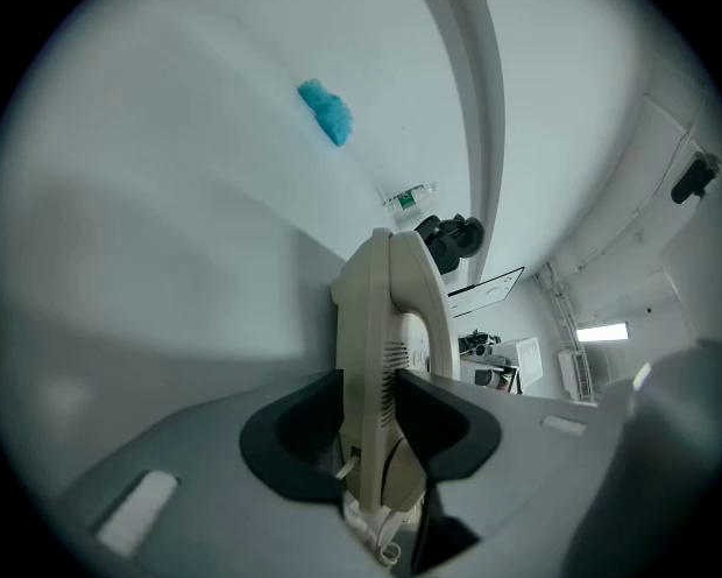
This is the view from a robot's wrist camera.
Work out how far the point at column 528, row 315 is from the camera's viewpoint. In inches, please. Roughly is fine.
The depth is 127 inches.
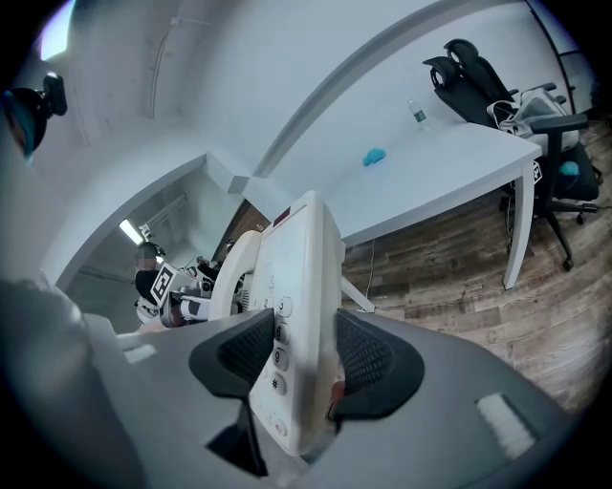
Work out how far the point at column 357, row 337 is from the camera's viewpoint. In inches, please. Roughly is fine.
The depth is 3 inches.
